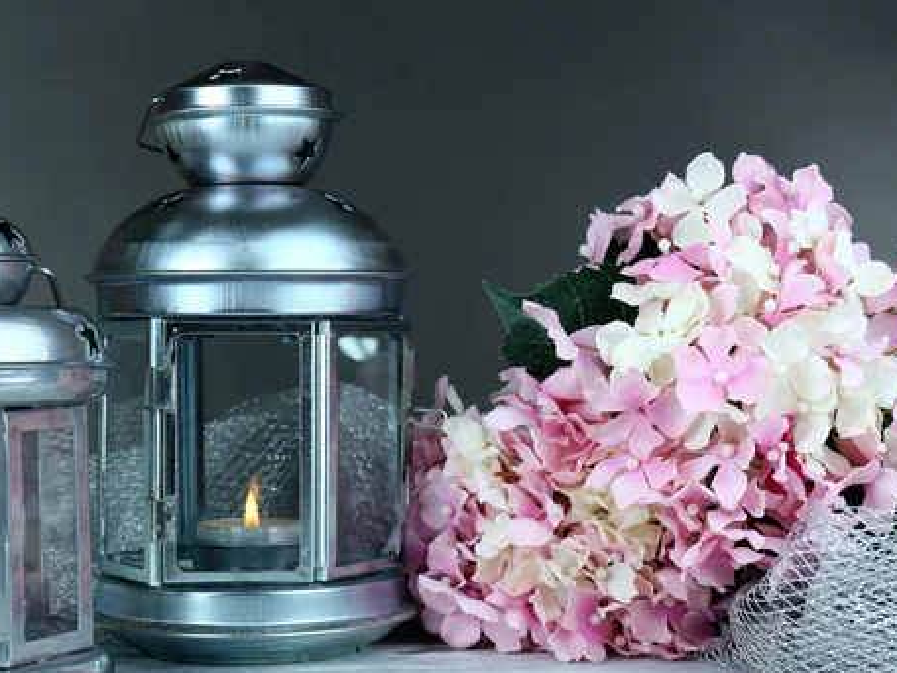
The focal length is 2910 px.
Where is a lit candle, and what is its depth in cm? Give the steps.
Pixel: (246, 540)
Endpoints: (195, 548), (298, 536)
Size in the image = √((298 − 195)² + (548 − 536)²) = 104 px
Actual size ≈ 3.8 cm
Depth = focal length × actual size ÷ size in the image = 2910 × 3.8 ÷ 104 = 106.3 cm
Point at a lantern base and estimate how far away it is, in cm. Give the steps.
Pixel: (254, 620)
Endpoints: (101, 620), (412, 616)
Size in the image = √((412 − 101)² + (620 − 616)²) = 311 px
Actual size ≈ 11.0 cm
Depth = focal length × actual size ÷ size in the image = 2910 × 11.0 ÷ 311 = 102.9 cm
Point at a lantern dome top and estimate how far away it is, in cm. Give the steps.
Pixel: (248, 256)
Endpoints: (99, 256), (398, 256)
Size in the image = 398 − 99 = 299 px
Actual size ≈ 10.6 cm
Depth = focal length × actual size ÷ size in the image = 2910 × 10.6 ÷ 299 = 103.2 cm
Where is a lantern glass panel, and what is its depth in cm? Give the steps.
Pixel: (239, 451)
Endpoints: (239, 569), (240, 333)
Size in the image = √((240 − 239)² + (569 − 333)²) = 236 px
Actual size ≈ 8.9 cm
Depth = focal length × actual size ÷ size in the image = 2910 × 8.9 ÷ 236 = 109.7 cm
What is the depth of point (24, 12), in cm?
131.8
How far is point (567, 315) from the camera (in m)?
1.047
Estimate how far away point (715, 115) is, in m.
1.343
